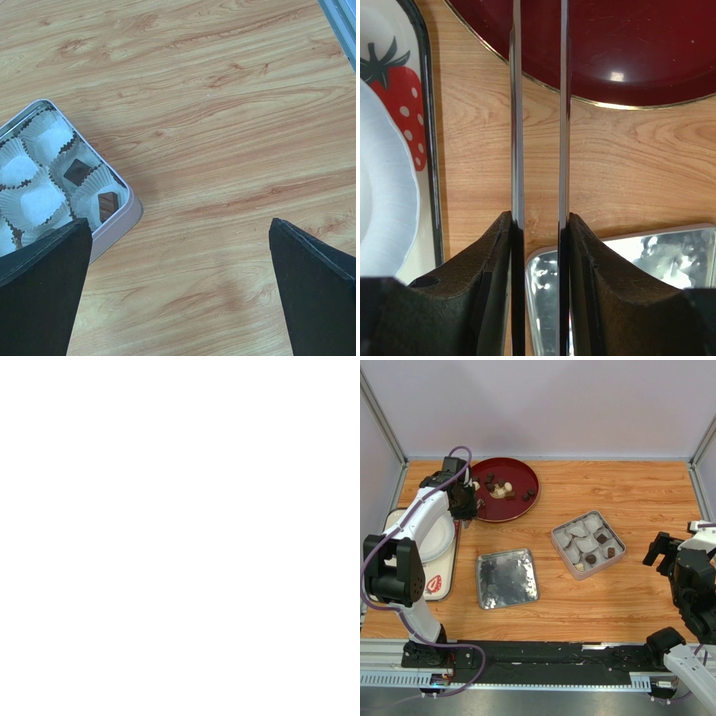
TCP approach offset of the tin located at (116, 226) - 11.6 centimetres
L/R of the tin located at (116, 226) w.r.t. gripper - left
